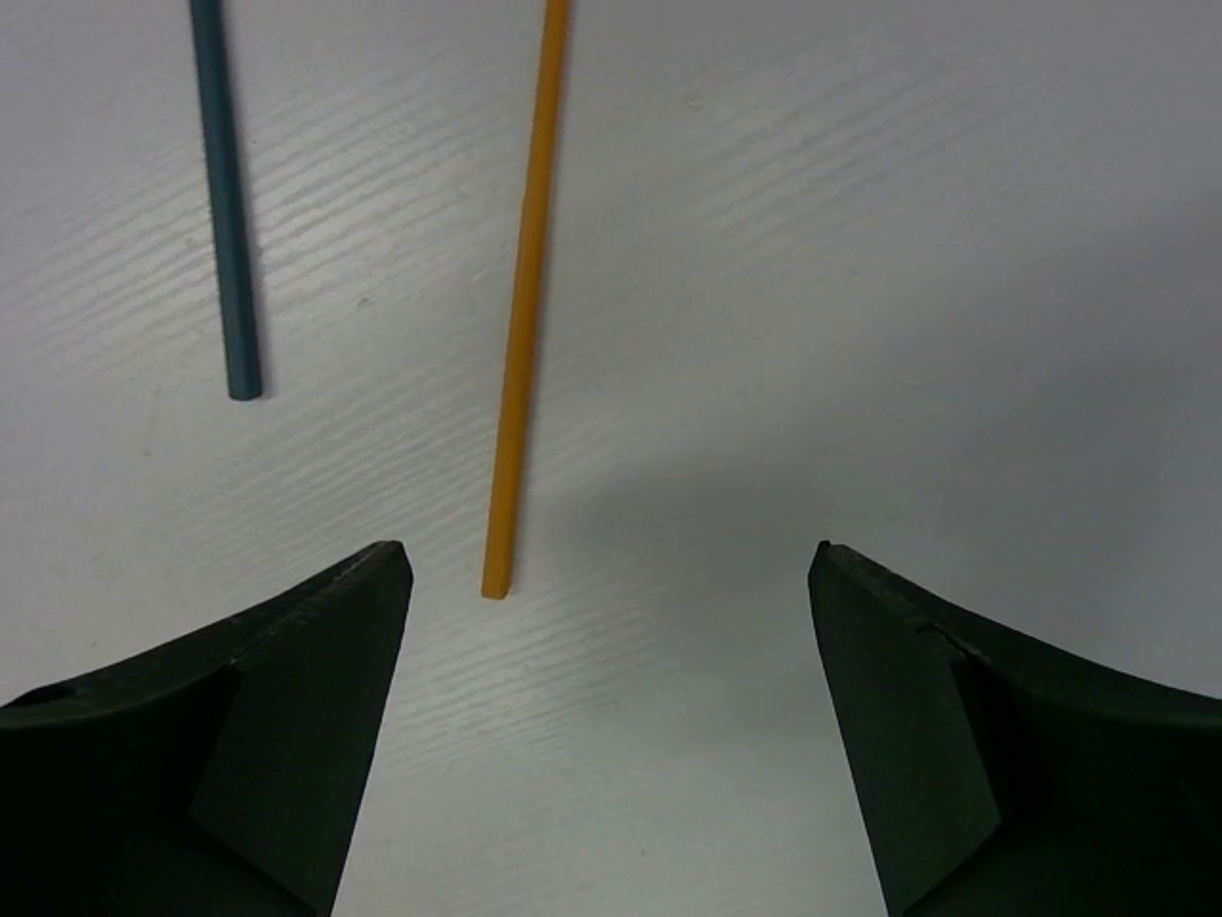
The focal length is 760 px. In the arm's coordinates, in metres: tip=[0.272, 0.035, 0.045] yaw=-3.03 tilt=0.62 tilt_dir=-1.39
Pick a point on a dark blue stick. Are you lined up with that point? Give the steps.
Dark blue stick: at (220, 211)
Spot straight below the gripper: (615, 493)
Gap right in the image ≈ -0.095 m
Gap up in the image ≈ 0.072 m
Image right, in the arm's axes = (cos(yaw), sin(yaw)) = (cos(-3.03), sin(-3.03)) = (-0.994, -0.111)
Image up, in the arm's axes = (-sin(yaw), cos(yaw)) = (0.111, -0.994)
Move = gap right × image right + gap up × image up = -0.095 × (-0.994, -0.111) + 0.072 × (0.111, -0.994) = (0.102, -0.061) m
Goal = tip + move = (0.272, 0.035) + (0.102, -0.061) = (0.374, -0.026) m
Length of the move = √(0.102² + (-0.061)²) = 0.119 m
Lined up (within 0.02 m)? 0.119 ≥ 0.02, so no
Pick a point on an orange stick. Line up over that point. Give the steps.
Orange stick: at (526, 306)
Spot straight below the gripper: (615, 493)
Gap right in the image ≈ -0.021 m
Gap up in the image ≈ 0.048 m
Image right, in the arm's axes = (cos(yaw), sin(yaw)) = (cos(-3.03), sin(-3.03)) = (-0.994, -0.111)
Image up, in the arm's axes = (-sin(yaw), cos(yaw)) = (0.111, -0.994)
Move = gap right × image right + gap up × image up = -0.021 × (-0.994, -0.111) + 0.048 × (0.111, -0.994) = (0.026, -0.045) m
Goal = tip + move = (0.272, 0.035) + (0.026, -0.045) = (0.298, -0.010) m
Length of the move = √(0.026² + (-0.045)²) = 0.052 m
Lined up before moving (within 0.02 m)? 0.052 ≥ 0.02, so no
